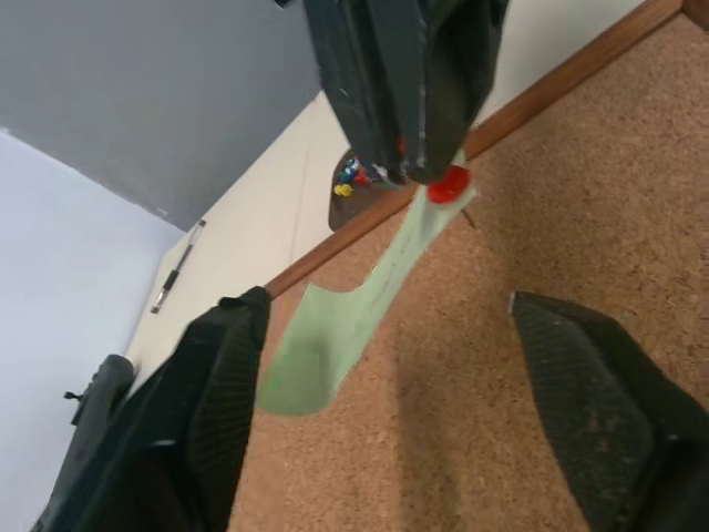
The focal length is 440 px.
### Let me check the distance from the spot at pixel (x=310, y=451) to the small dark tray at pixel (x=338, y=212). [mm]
154 mm.

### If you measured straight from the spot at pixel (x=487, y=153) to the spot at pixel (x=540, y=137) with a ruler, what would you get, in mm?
25 mm.

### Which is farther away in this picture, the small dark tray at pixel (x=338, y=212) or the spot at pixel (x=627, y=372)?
The small dark tray at pixel (x=338, y=212).

